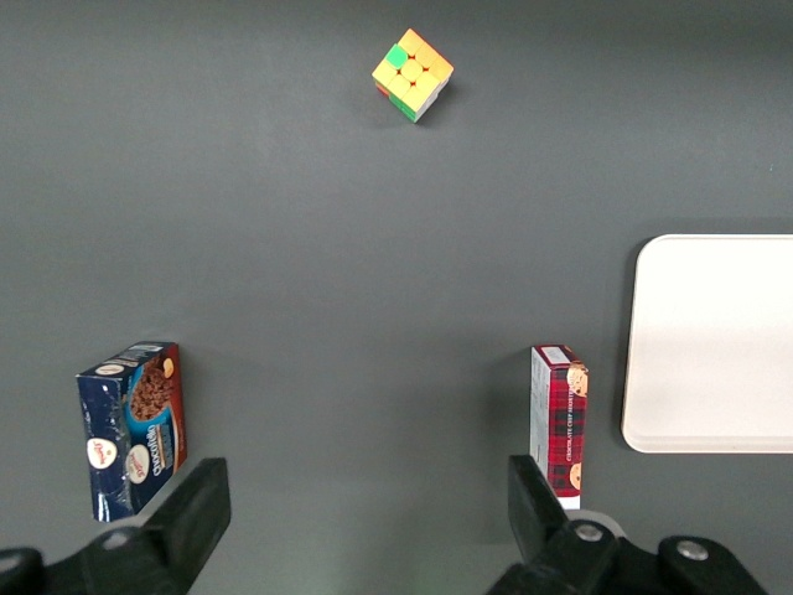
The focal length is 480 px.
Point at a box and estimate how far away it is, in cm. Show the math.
Position in the image: (130, 393)
Opposite edges: (125, 349), (144, 503)
Size in the image = √((144 - 125)² + (503 - 349)²) = 155 px
Physical size ≈ 16.7 cm
Distance from the camera = focal length · physical size / size in the image = 480 · 16.7 / 155 = 51.7 cm
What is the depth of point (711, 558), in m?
0.091
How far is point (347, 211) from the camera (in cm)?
54.7
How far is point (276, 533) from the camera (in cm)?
62.5
